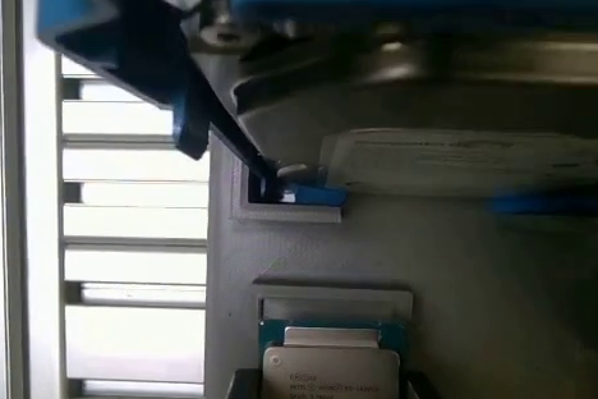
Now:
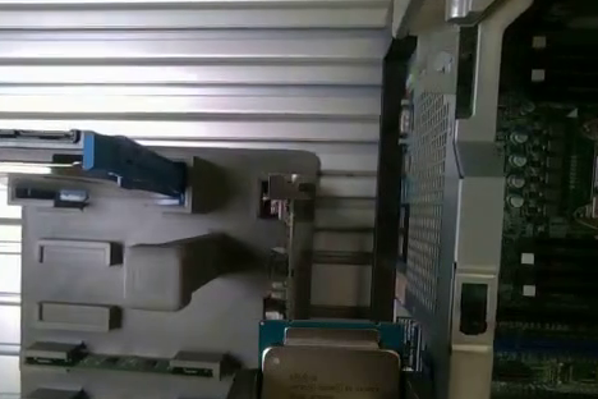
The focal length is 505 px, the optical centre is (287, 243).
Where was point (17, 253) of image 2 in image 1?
[190, 307]
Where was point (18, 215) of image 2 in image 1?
[194, 233]
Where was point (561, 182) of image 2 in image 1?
out of view
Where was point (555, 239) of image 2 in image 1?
out of view
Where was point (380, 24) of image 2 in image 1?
out of view
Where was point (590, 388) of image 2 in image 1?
out of view
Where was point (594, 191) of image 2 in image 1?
out of view
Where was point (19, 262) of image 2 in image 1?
[196, 324]
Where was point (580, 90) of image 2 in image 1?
out of view
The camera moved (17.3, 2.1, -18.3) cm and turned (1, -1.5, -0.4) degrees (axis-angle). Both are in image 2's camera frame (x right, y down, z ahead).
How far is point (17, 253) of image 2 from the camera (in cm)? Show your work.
Match in image 1: (190, 307)
Lens distortion: small
Without the rotation = (190, 307) rotated by (-1, 1.5, 0.4) degrees = (203, 315)
Parallax in x = 203 − 17 = 186 px
Pixels from centre = 203 − 287 = -84 px
Depth = (focal length × move right − pixels from centre × move ahead) ÷ parallax = (505 × 17.3 − (-84) × (-18.3)) ÷ 186 = (8736.5 − 1537.2) ÷ 186 = 7199.3 ÷ 186 = 38.7 cm
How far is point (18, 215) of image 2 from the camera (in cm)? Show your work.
Match in image 1: (194, 233)
Lens distortion: small
Without the rotation = (194, 233) rotated by (-1, 1.5, 0.4) degrees = (208, 241)
Parallax in x = 208 − 18 = 190 px
Pixels from centre = 208 − 287 = -79 px
Depth = (focal length × move right − pixels from centre × move ahead) ÷ parallax = (505 × 17.3 − (-79) × (-18.3)) ÷ 190 = (8736.5 − 1445.7) ÷ 190 = 7290.8 ÷ 190 = 38.4 cm
